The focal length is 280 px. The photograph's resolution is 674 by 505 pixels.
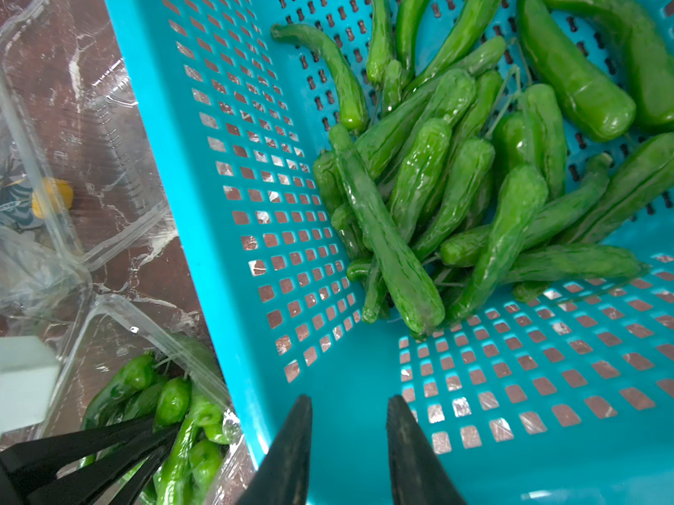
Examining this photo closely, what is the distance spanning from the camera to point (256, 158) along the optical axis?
0.147 meters

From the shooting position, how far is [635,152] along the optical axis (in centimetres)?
13.8

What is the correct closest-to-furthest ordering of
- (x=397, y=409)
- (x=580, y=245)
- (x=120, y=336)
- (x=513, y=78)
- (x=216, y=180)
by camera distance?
(x=397, y=409)
(x=216, y=180)
(x=580, y=245)
(x=513, y=78)
(x=120, y=336)

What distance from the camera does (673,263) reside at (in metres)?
0.135

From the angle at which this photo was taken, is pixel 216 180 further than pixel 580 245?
No

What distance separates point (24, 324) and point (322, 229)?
1.075 feet

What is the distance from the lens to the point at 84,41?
262 millimetres

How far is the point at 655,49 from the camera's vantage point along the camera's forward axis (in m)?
0.135

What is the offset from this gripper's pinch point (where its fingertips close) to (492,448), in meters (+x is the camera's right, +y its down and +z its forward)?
(0.050, 0.014, 0.001)

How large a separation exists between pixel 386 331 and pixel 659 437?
121mm

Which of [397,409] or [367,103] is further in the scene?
[367,103]

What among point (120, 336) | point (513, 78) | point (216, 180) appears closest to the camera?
point (216, 180)

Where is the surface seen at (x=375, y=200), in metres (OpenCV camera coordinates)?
(0.020, -0.025, 0.146)

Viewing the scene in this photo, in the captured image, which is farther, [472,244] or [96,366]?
[96,366]

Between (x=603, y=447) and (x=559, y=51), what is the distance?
0.171m

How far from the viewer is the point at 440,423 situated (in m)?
0.115

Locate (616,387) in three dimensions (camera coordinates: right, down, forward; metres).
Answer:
(0.099, 0.044, 0.096)

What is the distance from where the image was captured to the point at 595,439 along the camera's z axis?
3.39 inches

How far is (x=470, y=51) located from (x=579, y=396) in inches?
6.83

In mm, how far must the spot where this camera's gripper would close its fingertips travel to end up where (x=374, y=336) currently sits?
82

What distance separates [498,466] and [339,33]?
237mm

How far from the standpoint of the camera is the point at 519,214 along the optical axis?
121 millimetres

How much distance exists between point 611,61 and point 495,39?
68mm

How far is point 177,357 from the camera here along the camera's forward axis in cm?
23.7

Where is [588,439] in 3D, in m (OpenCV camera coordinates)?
(0.079, 0.055, 0.087)

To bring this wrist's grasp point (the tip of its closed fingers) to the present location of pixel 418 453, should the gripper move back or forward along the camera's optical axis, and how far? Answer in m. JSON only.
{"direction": "back", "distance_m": 0.027}

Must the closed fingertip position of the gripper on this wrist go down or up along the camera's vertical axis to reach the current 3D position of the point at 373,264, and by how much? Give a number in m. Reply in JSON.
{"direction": "up", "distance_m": 0.043}
